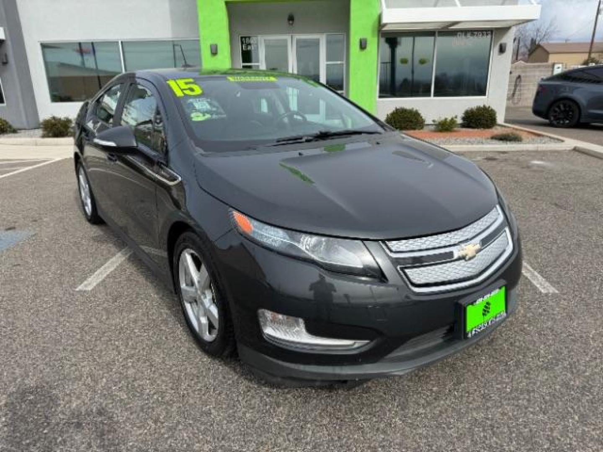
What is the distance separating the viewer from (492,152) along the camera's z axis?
9.20 meters

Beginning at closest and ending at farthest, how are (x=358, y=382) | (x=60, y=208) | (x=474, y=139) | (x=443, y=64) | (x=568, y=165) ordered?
1. (x=358, y=382)
2. (x=60, y=208)
3. (x=568, y=165)
4. (x=474, y=139)
5. (x=443, y=64)

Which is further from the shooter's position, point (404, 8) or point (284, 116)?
point (404, 8)

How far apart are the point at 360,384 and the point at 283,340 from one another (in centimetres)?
55

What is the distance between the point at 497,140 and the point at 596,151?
2084 mm

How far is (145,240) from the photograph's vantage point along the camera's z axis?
311cm

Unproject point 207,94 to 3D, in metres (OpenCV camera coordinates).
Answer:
(-0.63, -0.89, 3.08)

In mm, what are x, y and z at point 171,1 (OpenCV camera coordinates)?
(-3717, -6423, 13039)

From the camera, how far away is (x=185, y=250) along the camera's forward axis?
251cm

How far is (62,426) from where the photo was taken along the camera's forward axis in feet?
6.86

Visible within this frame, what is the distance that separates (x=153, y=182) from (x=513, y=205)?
14.1 feet

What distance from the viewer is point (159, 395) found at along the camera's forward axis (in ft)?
7.50

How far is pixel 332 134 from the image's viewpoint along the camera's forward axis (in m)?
3.06

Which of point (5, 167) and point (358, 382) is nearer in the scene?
point (358, 382)

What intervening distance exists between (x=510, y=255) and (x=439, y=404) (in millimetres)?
804

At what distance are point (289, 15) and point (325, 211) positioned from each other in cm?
1201

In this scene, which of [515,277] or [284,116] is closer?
[515,277]

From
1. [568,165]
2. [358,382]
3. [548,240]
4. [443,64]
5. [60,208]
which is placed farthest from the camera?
[443,64]

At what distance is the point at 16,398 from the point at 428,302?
207 centimetres

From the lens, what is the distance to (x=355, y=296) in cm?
185

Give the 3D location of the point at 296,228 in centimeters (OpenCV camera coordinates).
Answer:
(-2, 1, 196)

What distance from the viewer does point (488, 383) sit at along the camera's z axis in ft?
7.60

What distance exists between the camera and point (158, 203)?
273cm
